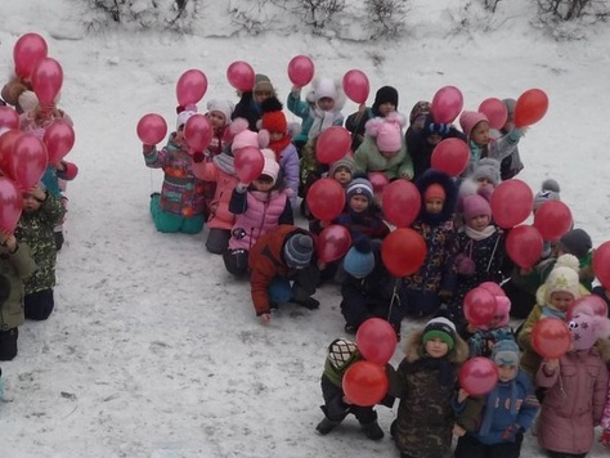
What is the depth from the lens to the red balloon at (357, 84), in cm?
916.4
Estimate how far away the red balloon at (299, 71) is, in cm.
937.5
